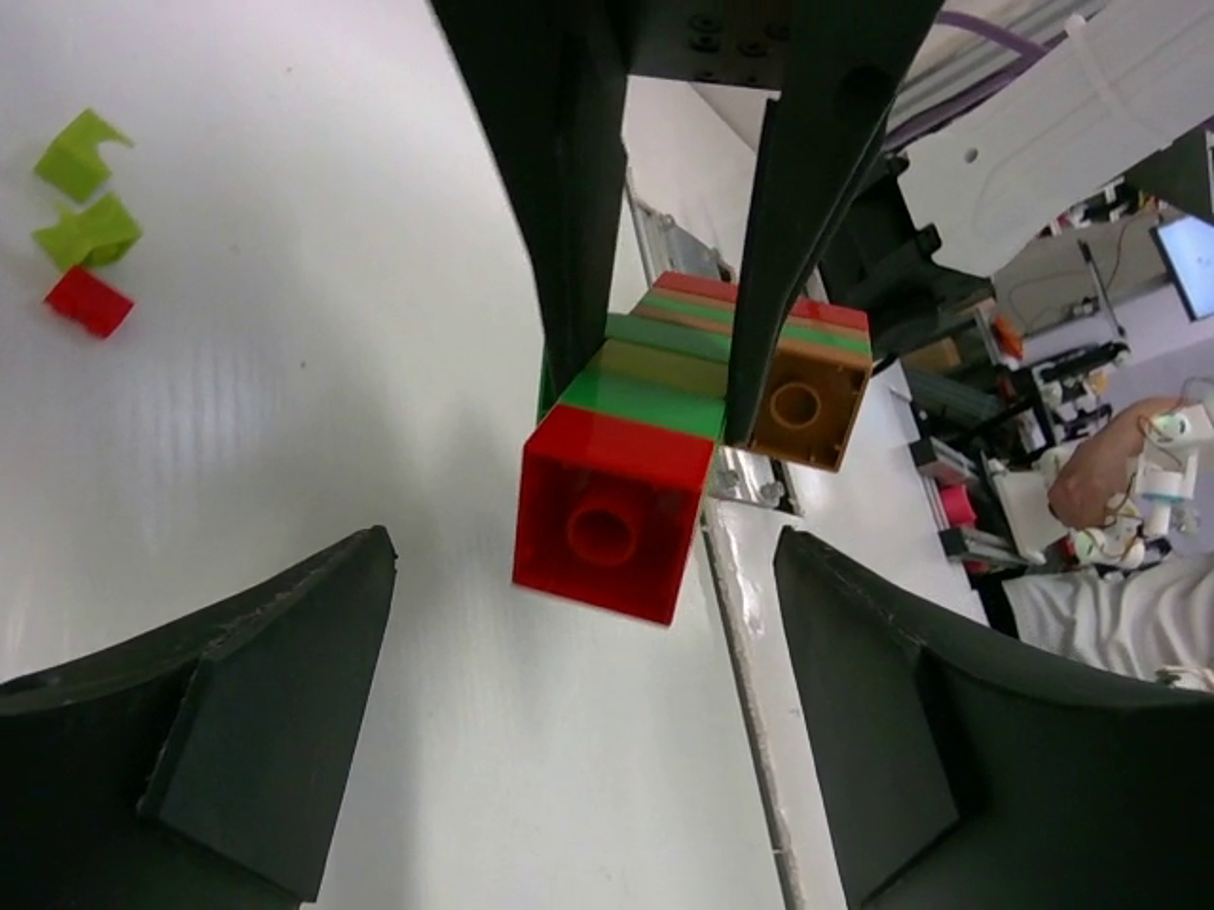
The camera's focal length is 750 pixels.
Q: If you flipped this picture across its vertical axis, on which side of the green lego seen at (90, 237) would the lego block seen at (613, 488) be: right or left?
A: left
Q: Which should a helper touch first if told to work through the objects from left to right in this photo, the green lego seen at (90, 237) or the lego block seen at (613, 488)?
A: the green lego
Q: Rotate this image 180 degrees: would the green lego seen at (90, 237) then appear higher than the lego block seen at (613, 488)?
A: no
